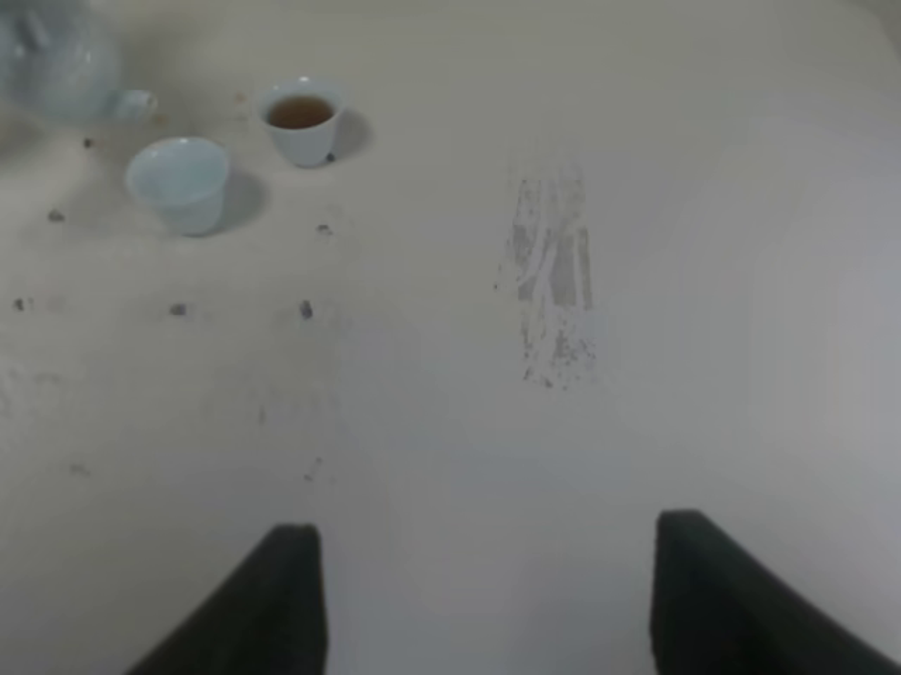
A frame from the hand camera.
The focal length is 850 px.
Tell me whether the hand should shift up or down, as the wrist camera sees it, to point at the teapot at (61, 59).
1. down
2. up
2
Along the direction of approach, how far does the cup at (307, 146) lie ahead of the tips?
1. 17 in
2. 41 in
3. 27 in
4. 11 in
1
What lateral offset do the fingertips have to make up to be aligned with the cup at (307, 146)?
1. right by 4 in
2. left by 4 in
2
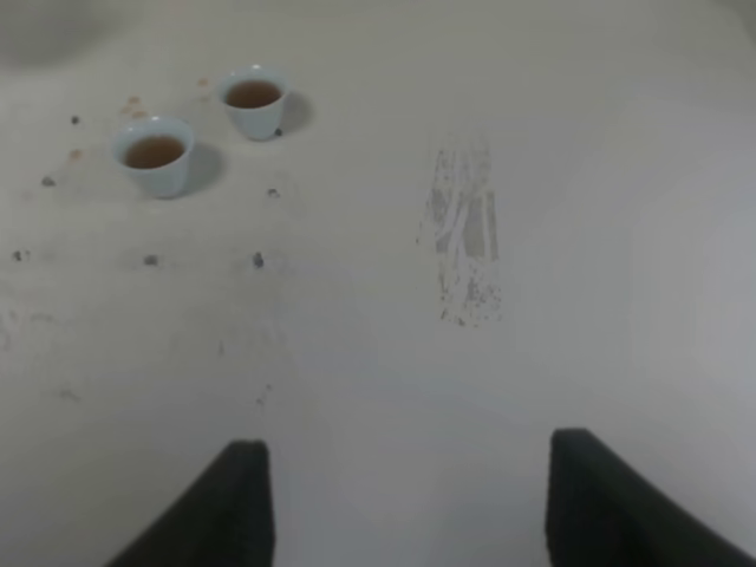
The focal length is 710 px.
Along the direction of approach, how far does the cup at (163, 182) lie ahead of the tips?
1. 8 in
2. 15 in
2
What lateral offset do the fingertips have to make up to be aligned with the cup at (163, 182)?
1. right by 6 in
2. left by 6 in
2
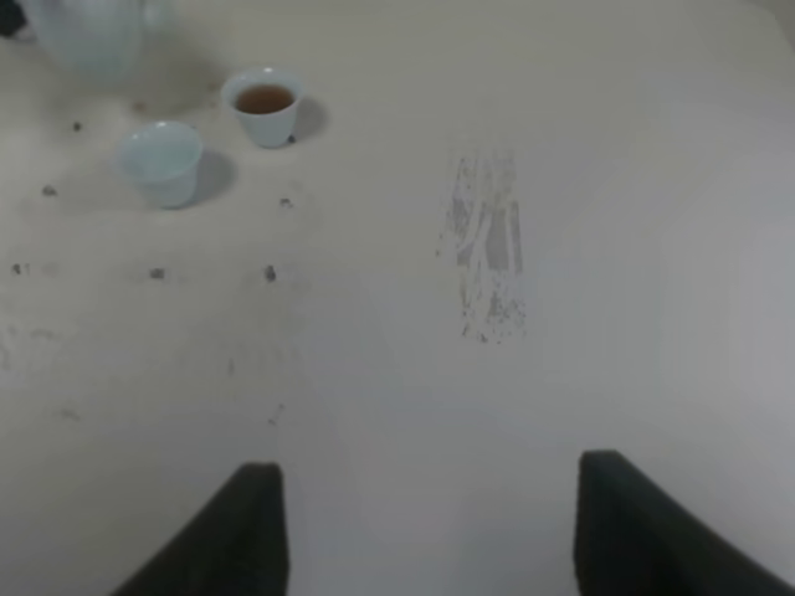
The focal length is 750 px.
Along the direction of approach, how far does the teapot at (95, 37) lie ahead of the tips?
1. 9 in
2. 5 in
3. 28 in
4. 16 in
4
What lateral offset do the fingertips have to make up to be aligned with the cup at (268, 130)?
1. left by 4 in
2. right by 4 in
1
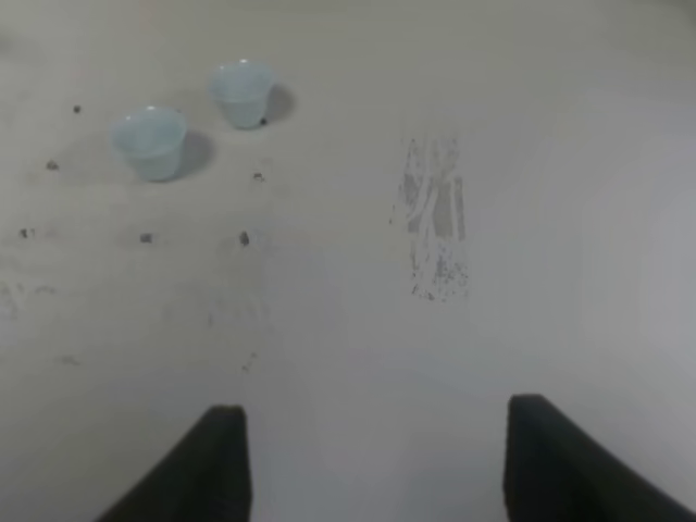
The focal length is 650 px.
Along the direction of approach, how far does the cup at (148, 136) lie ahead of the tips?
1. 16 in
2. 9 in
1
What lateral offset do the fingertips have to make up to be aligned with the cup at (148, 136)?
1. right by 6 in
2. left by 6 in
2
